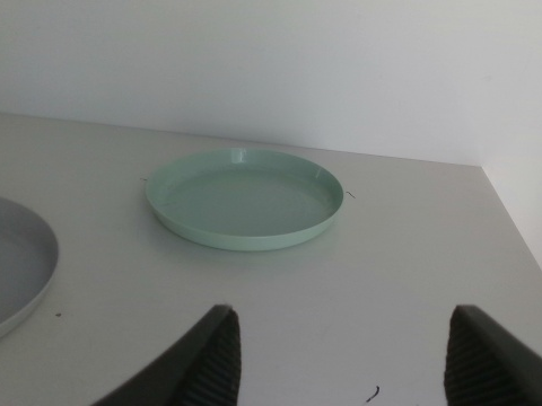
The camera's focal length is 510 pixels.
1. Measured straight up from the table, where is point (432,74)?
0.107 m.
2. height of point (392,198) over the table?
0.000 m.
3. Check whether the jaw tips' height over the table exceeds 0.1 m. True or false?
True.
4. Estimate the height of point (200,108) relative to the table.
0.033 m.
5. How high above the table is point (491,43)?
0.149 m.
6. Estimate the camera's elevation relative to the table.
0.238 m.
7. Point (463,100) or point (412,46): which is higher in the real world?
Point (412,46).
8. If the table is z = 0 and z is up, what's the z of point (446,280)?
0.000 m.
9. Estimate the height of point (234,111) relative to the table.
0.035 m.
